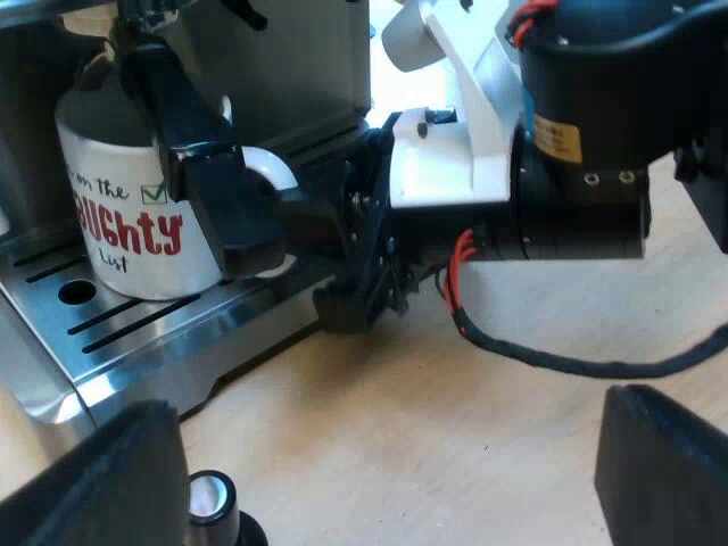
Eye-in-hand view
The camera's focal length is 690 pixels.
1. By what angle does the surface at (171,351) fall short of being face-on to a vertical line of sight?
20°
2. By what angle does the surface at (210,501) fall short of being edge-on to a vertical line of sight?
87°
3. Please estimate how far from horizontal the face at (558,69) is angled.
84°
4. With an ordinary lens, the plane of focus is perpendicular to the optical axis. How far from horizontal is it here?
47°
